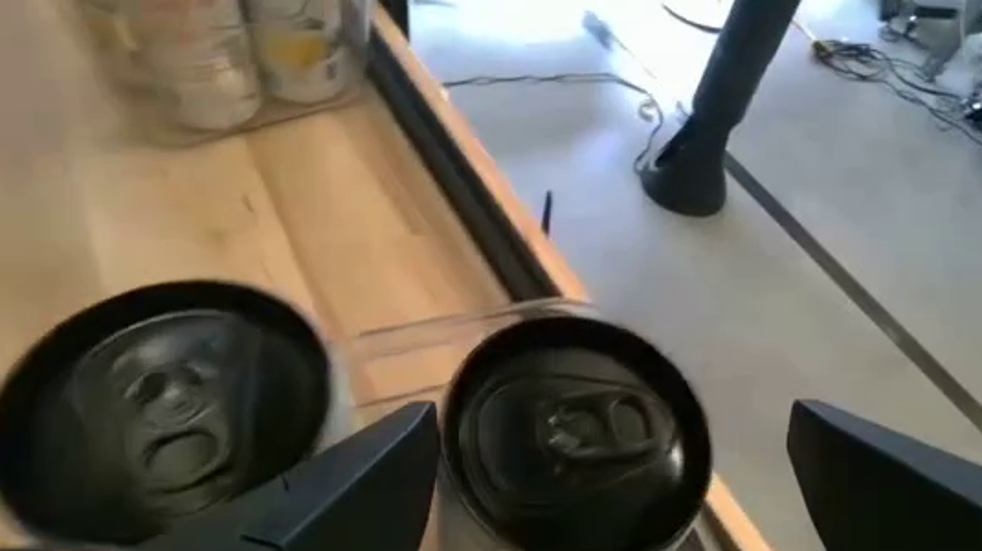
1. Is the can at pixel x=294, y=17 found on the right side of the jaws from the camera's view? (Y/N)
N
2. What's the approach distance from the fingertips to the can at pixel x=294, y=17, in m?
0.289 metres
